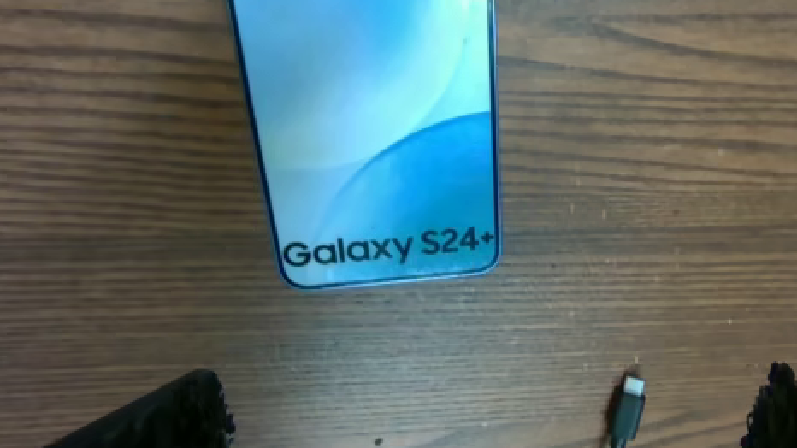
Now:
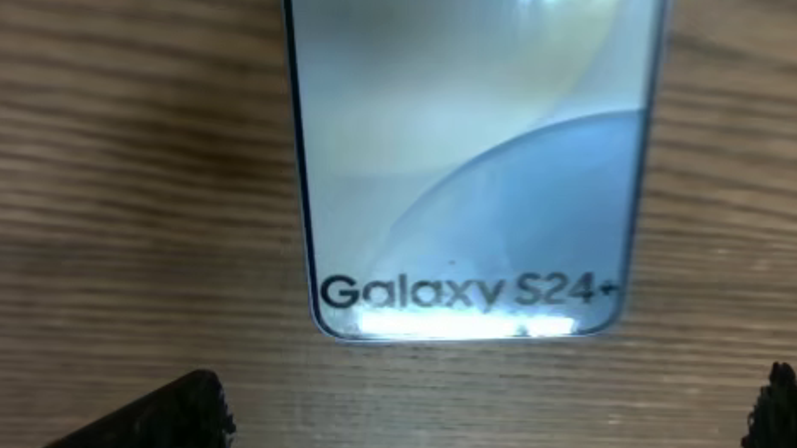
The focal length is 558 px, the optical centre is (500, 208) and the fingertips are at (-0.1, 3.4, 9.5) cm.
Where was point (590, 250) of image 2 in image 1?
[469, 210]
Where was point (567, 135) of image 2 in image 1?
[442, 132]
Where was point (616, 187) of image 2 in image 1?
[482, 165]
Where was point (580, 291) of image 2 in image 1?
[468, 241]
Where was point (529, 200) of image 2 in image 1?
[421, 179]
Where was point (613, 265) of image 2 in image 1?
[489, 221]
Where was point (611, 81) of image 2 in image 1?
[466, 93]
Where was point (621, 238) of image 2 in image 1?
[492, 201]
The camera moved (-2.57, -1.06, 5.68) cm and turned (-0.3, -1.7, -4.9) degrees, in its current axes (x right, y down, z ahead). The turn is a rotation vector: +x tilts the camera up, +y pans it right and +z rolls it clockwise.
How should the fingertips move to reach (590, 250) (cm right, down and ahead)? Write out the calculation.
Match in image 1: (469, 210)
Lens distortion: small
Corrected for the turn = (469, 210) rotated by (0.3, 1.7, 4.9) degrees = (486, 205)
Disparity in x = 486 - 590 = -104 px
Pixels from centre = 486 - 500 = -14 px
Depth = (focal length * move right - pixels from centre * move ahead) / disparity = (558 * (-2.57) - (-14) * 5.68) / (-104) = (-1434.06 - (-79.52)) / (-104) = -1354.54 / (-104) = 13.0 cm
Right of the camera = (x - centre x) * depth / focal length = (590 - 500) * 13.0 / 558 = 2.1 cm
Down from the camera = (y - centre y) * depth / focal length = (250 - 208) * 13.0 / 558 = 1.0 cm
From the fingertips = (right, down, depth) - fingertips = (2.1, 1.0, 13.0) - (-0.1, 3.4, 9.5) = (2.2, -2.4, 3.5) cm
Would closing now pinch that exact spot? no
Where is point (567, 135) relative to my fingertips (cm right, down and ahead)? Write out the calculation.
Match in image 1: (442, 132)
Lens distortion: small
Corrected for the turn = (442, 132) rotated by (0.3, 1.7, 4.9) degrees = (465, 125)
Disparity in x = 465 - 567 = -102 px
Pixels from centre = 465 - 500 = -35 px
Depth = (focal length * move right - pixels from centre * move ahead) / disparity = (558 * (-2.57) - (-35) * 5.68) / (-102) = (-1434.06 - (-198.8)) / (-102) = -1235.26 / (-102) = 12.1 cm
Right of the camera = (x - centre x) * depth / focal length = (567 - 500) * 12.1 / 558 = 1.5 cm
Down from the camera = (y - centre y) * depth / focal length = (135 - 208) * 12.1 / 558 = -1.6 cm
From the fingertips = (right, down, depth) - fingertips = (1.5, -1.6, 12.1) - (-0.1, 3.4, 9.5) = (1.6, -5.0, 2.6) cm
Would closing now pinch that exact spot? no
